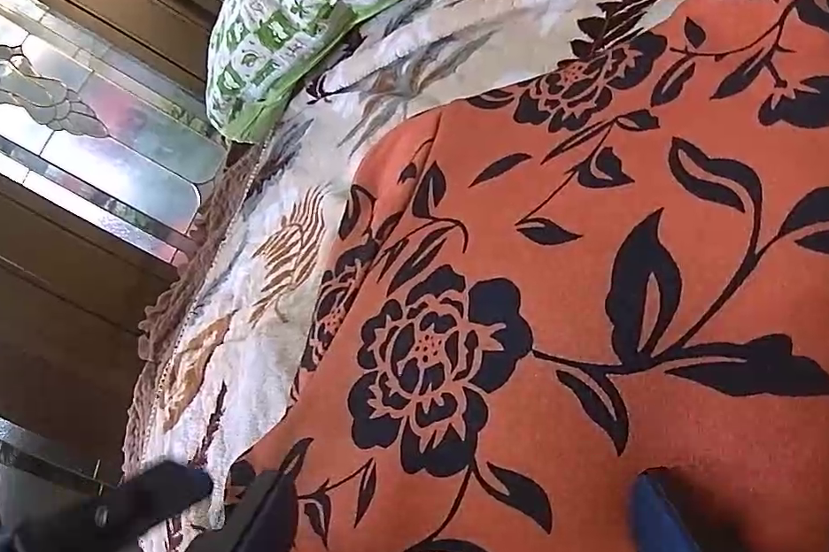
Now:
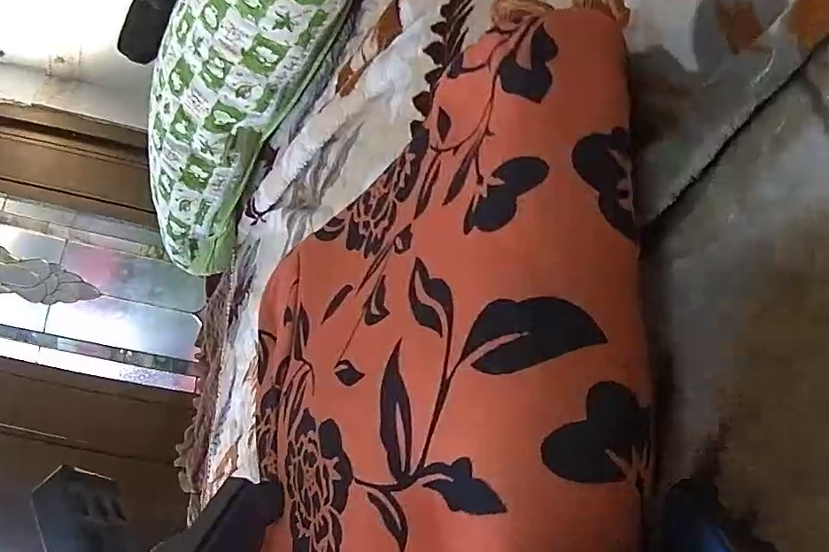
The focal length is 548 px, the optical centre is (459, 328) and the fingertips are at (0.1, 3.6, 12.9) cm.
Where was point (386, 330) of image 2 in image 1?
[630, 196]
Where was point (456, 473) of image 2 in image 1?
[755, 352]
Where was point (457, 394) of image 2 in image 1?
[770, 268]
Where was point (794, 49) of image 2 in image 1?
out of view
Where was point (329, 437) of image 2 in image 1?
[491, 299]
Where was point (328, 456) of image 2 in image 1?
[482, 321]
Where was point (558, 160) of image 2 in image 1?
out of view
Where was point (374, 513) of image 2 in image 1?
[565, 396]
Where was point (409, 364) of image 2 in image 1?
[677, 232]
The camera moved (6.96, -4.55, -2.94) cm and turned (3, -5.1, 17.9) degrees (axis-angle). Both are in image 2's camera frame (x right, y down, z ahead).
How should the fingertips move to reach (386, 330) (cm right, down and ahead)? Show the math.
Match in image 1: (630, 196)
Lens distortion: small
With the camera's turn undone = (630, 196) rotated by (-3, 5.1, -17.9) degrees = (636, 168)
Shift in x = 636 - 386 = 250 px
Pixels from centre = 636 - 459 = 177 px
Depth = (focal length × move right - pixels from centre × move ahead) / shift = (548 × 6.96 - 177 × (-2.94)) / 250 = (3814.08 - (-520.38)) / 250 = 4334.46 / 250 = 17.3 cm
Right of the camera = (x - centre x) × depth / focal length = (386 - 459) × 17.3 / 548 = -2.3 cm
Down from the camera = (y - centre y) × depth / focal length = (330 - 328) × 17.3 / 548 = 0.1 cm
Offset = (right, down, depth) - fingertips = (-2.3, 0.1, 17.3) - (0.1, 3.6, 12.9) = (-2.4, -3.5, 4.4) cm
Between the fingers? no
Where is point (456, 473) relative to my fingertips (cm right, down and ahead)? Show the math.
Match in image 1: (755, 352)
Lens distortion: too large to triangulate
Depth by eye ≈ 11.9 cm
Right of the camera = (x - centre x) × depth / focal length = (456 - 459) × 11.9 / 548 = -0.1 cm
Down from the camera = (y - centre y) × depth / focal length = (473 - 328) × 11.9 / 548 = 3.1 cm
Offset = (right, down, depth) - fingertips = (-0.1, 3.1, 11.9) - (0.1, 3.6, 12.9) = (-0.2, -0.5, -1.0) cm
Between the fingers? yes
